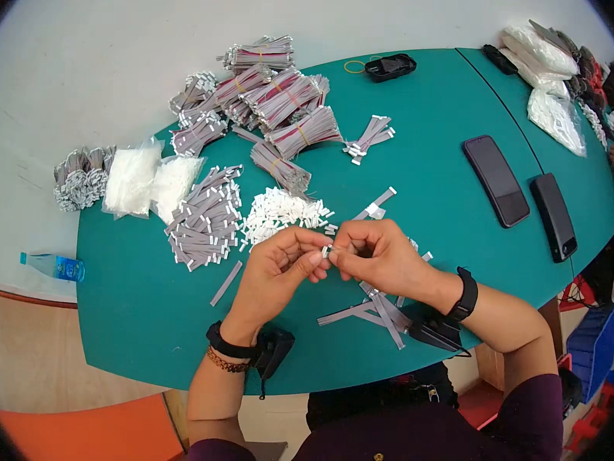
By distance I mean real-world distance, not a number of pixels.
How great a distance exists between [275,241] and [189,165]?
0.900 feet

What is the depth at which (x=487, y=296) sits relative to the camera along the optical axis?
20.6 centimetres

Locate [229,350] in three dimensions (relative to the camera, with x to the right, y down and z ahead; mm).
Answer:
(-91, 144, 245)

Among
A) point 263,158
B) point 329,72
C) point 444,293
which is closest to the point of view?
point 444,293

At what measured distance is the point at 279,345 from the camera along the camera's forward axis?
0.874ft

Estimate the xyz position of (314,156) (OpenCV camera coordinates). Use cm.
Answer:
(1.3, -11.9, 36.6)

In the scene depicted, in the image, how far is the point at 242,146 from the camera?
41.1cm

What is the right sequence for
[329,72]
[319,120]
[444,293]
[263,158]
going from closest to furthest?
[444,293] < [319,120] < [263,158] < [329,72]

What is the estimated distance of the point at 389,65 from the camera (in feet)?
1.225

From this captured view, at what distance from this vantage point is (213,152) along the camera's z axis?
42.7 cm

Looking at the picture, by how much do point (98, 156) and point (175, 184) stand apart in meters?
0.356

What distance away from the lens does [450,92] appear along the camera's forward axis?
34.5 cm

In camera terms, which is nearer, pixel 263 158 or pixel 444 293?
pixel 444 293

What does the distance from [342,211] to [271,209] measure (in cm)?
10.7

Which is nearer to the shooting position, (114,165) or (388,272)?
(388,272)

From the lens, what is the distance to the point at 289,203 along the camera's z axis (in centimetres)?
35.1

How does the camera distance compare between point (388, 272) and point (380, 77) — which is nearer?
point (388, 272)

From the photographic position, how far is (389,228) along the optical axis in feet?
0.745

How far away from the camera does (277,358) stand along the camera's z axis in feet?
0.892

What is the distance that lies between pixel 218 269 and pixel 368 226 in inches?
9.83

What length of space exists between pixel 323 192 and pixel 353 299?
16.3 cm

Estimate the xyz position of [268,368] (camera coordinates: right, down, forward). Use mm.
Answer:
(-50, 184, 272)

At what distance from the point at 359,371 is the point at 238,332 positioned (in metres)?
0.188
